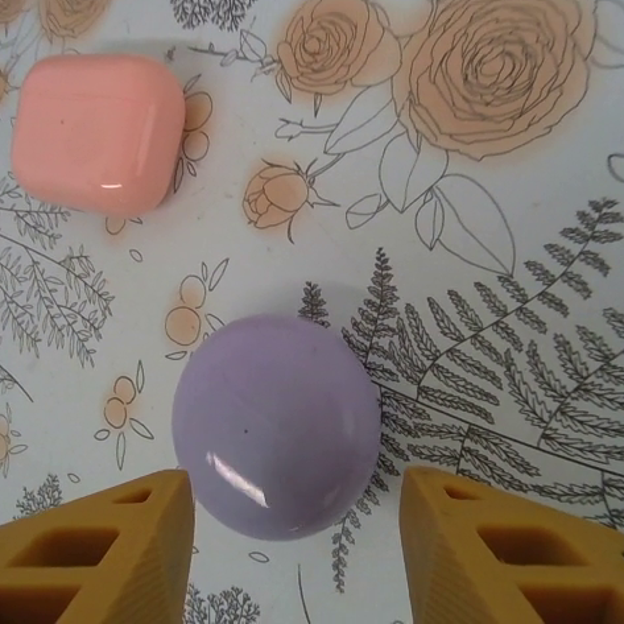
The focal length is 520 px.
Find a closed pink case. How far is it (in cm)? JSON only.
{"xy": [98, 132], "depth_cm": 13.9}
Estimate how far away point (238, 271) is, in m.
0.138
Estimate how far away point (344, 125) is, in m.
0.125
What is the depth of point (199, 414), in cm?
11.7
